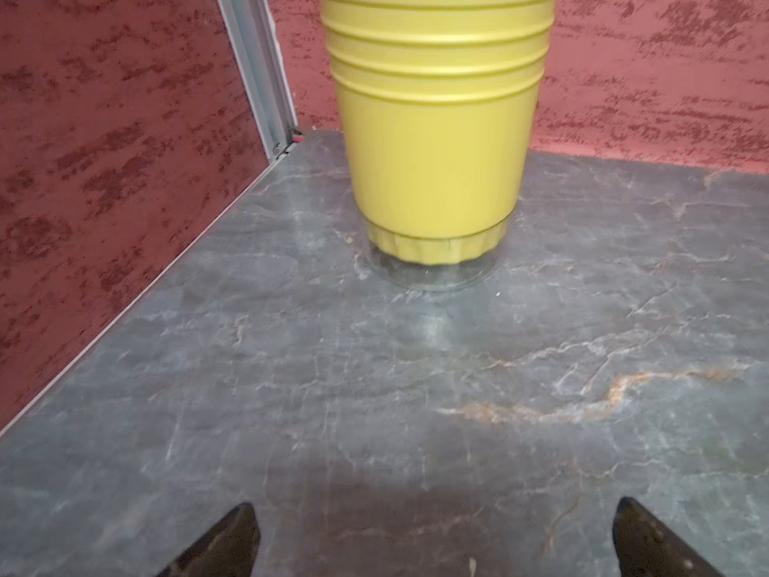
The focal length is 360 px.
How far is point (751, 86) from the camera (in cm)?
33.7
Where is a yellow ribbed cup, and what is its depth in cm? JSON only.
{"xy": [437, 127], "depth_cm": 16.4}
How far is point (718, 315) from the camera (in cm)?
23.2
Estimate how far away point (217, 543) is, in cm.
7.8
